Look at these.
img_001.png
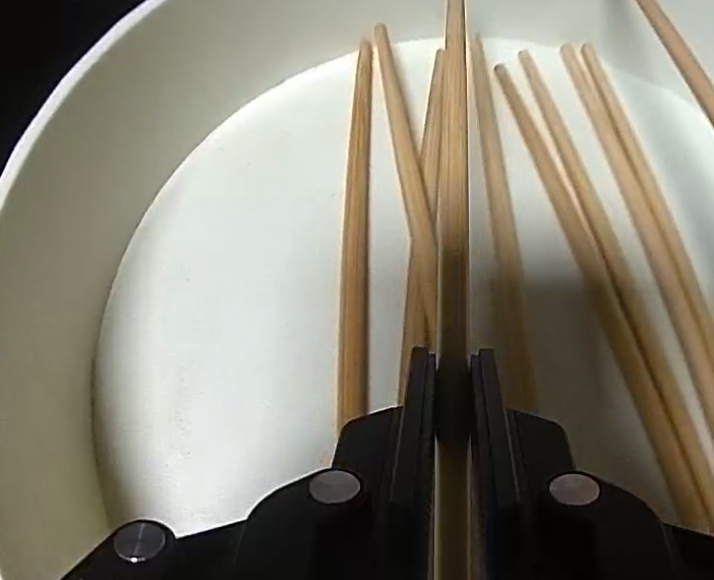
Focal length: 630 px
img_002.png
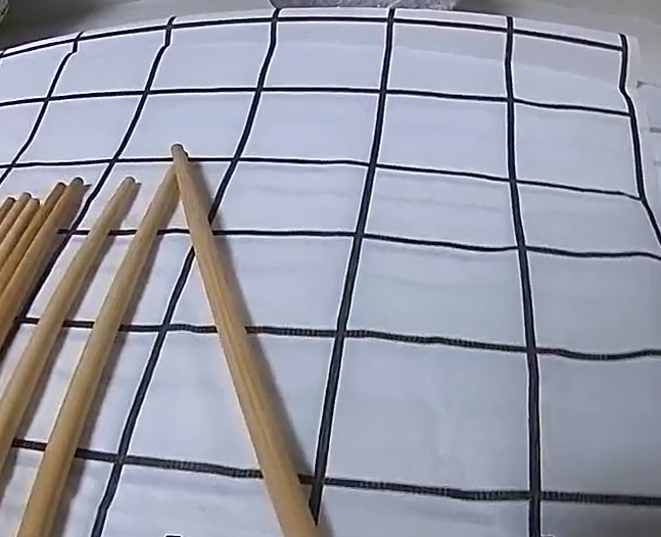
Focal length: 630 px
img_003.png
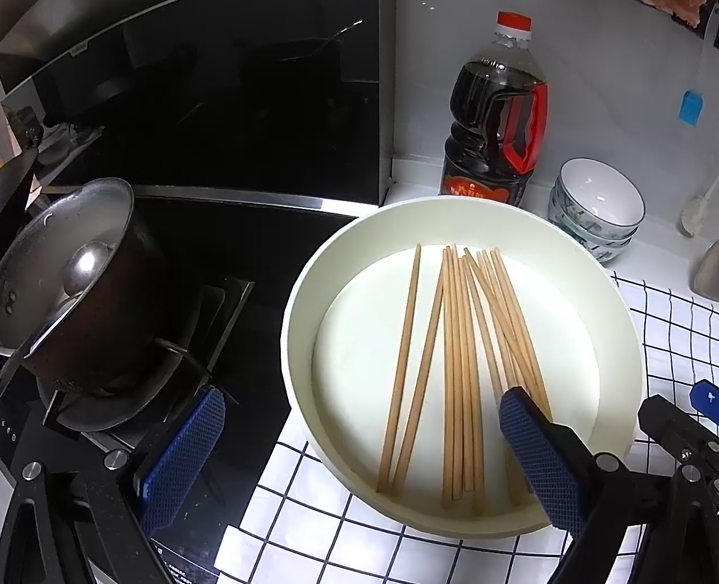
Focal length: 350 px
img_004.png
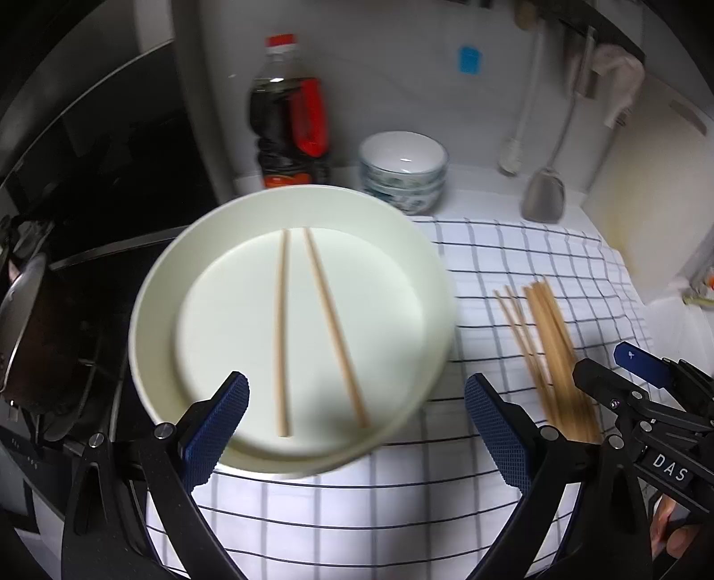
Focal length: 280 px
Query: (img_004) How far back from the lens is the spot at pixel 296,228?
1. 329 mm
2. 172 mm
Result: 1
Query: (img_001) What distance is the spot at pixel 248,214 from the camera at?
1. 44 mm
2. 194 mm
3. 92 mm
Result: 2
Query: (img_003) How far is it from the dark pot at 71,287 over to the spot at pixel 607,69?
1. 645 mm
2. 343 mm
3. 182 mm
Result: 1
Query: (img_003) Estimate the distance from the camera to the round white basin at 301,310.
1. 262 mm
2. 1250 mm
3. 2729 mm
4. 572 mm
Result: 1
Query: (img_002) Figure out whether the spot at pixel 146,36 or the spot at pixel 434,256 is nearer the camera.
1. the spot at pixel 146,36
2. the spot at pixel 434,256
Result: 2
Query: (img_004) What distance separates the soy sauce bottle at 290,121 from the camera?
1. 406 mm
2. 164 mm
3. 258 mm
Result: 3
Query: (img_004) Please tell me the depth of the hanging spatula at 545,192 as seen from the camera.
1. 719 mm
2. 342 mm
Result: 2
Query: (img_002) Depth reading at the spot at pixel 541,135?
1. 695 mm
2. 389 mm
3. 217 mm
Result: 3
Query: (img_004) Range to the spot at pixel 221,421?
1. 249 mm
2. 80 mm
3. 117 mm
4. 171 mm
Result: 2
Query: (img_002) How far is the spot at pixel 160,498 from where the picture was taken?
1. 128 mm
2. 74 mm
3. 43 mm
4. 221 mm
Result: 1
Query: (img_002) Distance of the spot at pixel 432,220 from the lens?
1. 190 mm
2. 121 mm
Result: 1
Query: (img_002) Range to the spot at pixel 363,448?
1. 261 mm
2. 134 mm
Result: 2
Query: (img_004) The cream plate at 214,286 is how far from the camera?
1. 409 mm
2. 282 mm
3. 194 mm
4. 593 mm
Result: 2
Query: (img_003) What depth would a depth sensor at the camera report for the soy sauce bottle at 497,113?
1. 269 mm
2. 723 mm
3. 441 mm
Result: 1
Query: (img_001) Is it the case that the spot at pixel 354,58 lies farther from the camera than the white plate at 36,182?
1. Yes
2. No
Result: 1
